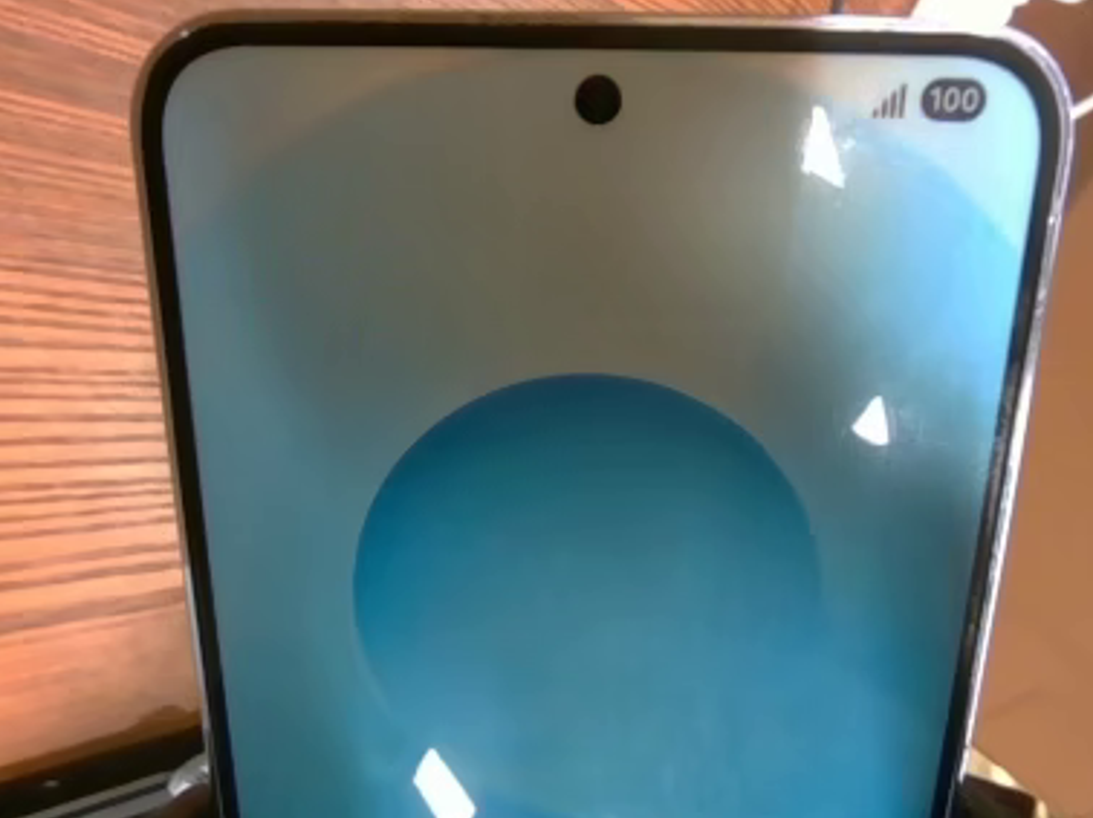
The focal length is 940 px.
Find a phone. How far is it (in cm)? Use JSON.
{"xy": [599, 273], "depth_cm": 7.6}
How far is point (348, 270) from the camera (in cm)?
7.5
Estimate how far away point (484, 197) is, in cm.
7.4
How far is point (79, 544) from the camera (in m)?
0.316
